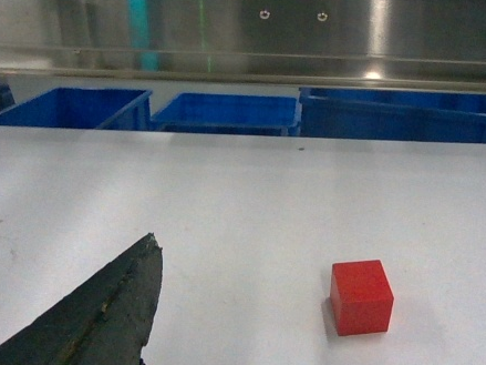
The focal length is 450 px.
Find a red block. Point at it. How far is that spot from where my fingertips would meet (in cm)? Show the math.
Where the fingertips would meet: pixel (345, 254), depth ≈ 10.1 cm
Red block: pixel (360, 292), depth ≈ 29.6 cm
Ahead = object depth - fingertip depth = 29.6 - 10.1 = 19.5 cm
Right of the fingertips ≈ 2.7 cm
Down from the fingertips ≈ 7.0 cm
Straight-line distance = sqrt(ahead^2 + right^2 + down^2) = sqrt(19.5^2 + 2.7^2 + 7.0^2) = 20.9 cm
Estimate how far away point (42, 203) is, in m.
0.423
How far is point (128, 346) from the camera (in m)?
0.084
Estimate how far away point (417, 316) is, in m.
0.319
